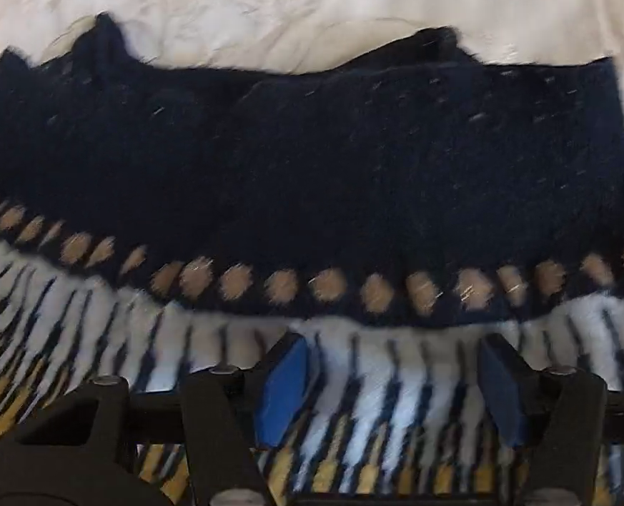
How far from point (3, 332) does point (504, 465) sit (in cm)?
18.1

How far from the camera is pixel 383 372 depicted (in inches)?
5.72

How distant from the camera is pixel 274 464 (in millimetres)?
139

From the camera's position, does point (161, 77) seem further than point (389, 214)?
Yes

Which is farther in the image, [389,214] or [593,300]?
[389,214]

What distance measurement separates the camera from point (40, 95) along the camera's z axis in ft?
0.733

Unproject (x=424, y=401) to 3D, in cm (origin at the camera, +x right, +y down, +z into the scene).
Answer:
(3.0, 4.1, 14.1)

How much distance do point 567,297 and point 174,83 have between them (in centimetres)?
18.3

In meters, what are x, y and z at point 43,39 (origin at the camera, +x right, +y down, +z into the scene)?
(-0.160, -0.118, 0.263)

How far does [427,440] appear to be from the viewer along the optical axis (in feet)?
0.447

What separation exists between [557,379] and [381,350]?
2.57 inches

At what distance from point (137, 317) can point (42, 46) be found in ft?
0.634

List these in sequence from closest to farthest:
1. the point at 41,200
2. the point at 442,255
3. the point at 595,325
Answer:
1. the point at 595,325
2. the point at 442,255
3. the point at 41,200

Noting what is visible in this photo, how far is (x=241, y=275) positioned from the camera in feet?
0.559

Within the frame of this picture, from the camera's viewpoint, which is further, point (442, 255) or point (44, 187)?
point (44, 187)

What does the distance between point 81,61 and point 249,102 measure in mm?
101

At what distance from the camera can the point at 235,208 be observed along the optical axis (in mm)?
186

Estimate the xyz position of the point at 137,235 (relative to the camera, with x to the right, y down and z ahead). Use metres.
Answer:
(-0.064, -0.006, 0.186)

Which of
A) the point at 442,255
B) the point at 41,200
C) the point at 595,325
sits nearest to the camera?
the point at 595,325

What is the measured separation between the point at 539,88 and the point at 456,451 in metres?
0.128

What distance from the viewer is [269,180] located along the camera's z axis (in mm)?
186

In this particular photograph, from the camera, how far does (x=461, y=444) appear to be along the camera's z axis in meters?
0.134

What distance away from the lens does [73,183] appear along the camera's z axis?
20.4 centimetres
